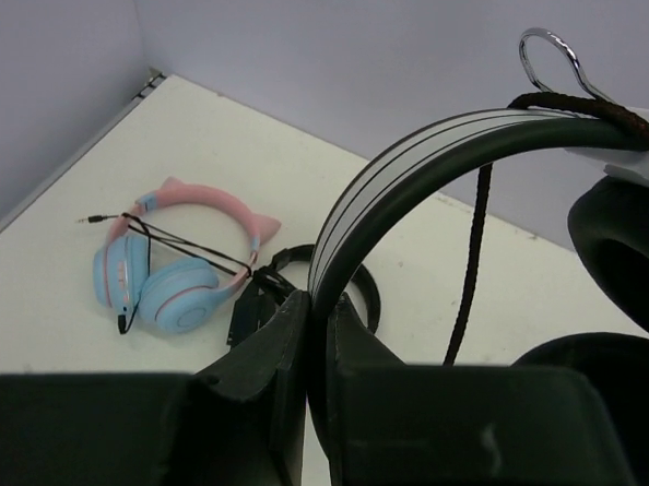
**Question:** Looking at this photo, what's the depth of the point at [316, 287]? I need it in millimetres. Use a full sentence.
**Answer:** The camera depth at the point at [316, 287] is 127 millimetres.

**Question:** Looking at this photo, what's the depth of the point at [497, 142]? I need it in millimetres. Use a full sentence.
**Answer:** The camera depth at the point at [497, 142] is 108 millimetres.

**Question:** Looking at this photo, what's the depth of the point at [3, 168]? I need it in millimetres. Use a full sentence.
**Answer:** The camera depth at the point at [3, 168] is 537 millimetres.

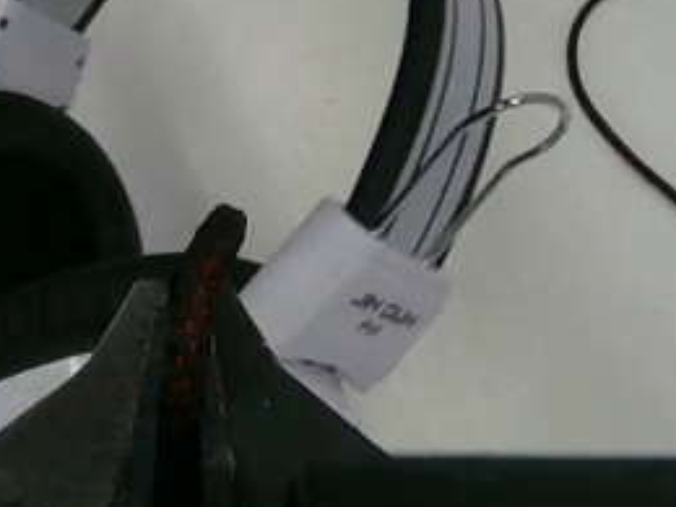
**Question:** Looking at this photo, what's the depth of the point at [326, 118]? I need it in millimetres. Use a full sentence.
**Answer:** The camera depth at the point at [326, 118] is 441 millimetres.

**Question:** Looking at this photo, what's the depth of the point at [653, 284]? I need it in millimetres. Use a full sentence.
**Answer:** The camera depth at the point at [653, 284] is 439 millimetres.

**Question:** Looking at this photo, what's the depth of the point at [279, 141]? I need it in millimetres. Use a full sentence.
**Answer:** The camera depth at the point at [279, 141] is 437 millimetres.

